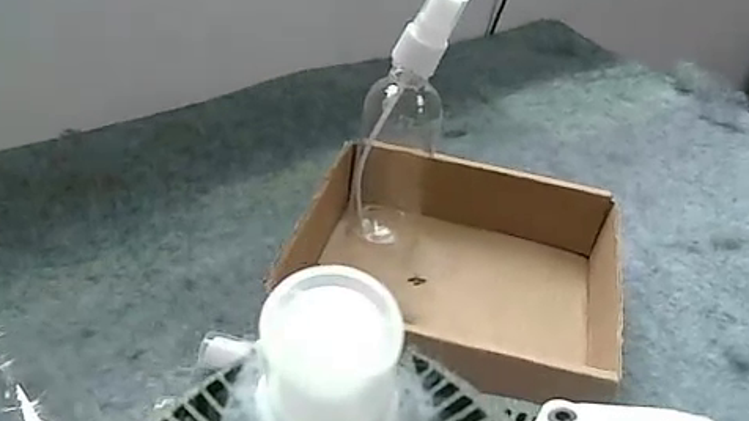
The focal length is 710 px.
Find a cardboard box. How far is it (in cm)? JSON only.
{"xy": [504, 283], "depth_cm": 38.3}
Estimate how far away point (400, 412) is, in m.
0.110
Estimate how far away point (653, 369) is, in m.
0.344
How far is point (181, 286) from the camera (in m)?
0.371
